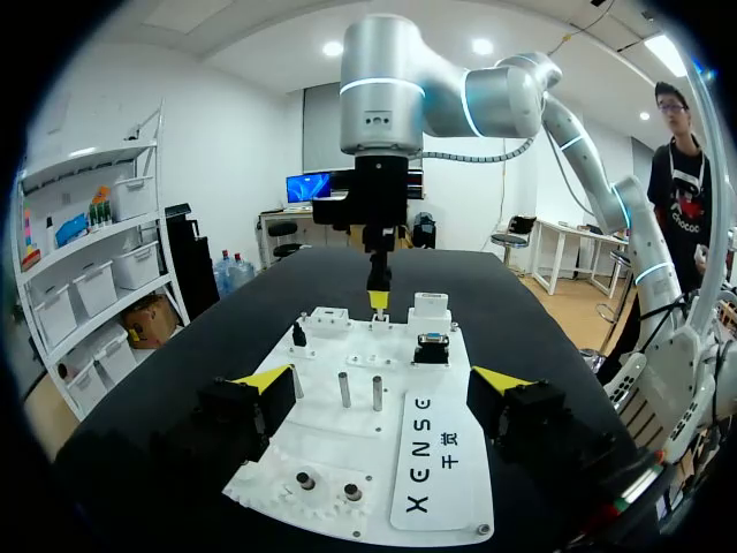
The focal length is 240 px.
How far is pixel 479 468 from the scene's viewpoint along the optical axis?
0.14m

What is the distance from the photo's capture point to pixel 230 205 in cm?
208.2

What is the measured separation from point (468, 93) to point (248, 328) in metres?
0.47

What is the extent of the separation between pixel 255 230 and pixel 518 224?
279.7cm

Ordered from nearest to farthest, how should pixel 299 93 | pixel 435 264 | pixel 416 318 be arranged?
pixel 416 318
pixel 435 264
pixel 299 93

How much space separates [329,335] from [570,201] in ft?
11.05

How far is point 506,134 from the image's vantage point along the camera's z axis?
0.24 meters

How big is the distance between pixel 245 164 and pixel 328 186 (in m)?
1.10

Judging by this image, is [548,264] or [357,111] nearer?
[357,111]

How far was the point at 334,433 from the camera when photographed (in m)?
0.18

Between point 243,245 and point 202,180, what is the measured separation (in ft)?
2.96

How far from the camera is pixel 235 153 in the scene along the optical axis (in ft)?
6.52

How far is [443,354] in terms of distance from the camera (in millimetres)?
258

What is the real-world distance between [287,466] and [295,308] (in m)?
0.31

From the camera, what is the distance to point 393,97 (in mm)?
189

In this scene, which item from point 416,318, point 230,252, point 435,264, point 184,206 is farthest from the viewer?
point 230,252

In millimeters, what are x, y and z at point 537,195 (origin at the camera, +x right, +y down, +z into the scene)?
(1943, -1066, 2401)

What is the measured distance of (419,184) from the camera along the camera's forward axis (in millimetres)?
2778

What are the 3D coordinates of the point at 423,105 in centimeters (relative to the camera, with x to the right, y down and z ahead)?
(4.8, -19.5, 21.4)

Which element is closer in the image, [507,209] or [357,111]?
[357,111]

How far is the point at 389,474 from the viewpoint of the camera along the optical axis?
0.14 meters

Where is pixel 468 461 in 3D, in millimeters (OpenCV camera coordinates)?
(71, 144, 145)
